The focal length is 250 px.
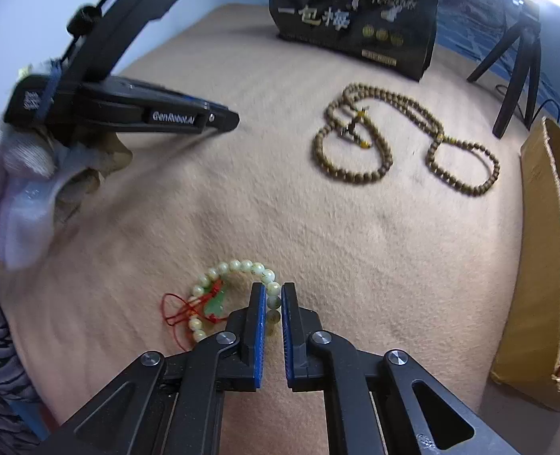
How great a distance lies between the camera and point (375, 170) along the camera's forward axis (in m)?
0.168

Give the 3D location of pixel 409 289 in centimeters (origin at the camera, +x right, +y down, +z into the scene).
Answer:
(7.9, 3.7, 13.2)

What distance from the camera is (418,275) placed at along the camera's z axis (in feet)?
0.441

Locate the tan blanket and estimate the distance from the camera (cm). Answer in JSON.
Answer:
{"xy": [238, 185], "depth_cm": 17.6}

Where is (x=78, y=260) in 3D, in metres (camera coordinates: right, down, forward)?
(-0.179, 0.030, 0.163)

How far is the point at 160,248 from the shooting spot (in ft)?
0.527

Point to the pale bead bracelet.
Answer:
(238, 273)

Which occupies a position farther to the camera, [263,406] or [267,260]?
[267,260]

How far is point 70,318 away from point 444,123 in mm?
395

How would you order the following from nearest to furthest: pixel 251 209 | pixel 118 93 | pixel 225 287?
1. pixel 118 93
2. pixel 225 287
3. pixel 251 209

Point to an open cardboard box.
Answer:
[558,265]

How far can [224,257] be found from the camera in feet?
0.503

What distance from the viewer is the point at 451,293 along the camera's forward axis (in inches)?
4.96

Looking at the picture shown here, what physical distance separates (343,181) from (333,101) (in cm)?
9.8

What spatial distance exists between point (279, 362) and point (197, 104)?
15.6cm

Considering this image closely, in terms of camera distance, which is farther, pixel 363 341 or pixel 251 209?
pixel 251 209

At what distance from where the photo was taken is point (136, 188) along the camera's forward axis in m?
0.188

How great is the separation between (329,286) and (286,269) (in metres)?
0.028

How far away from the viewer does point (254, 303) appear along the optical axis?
103mm

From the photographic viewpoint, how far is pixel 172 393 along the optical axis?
0.061 m
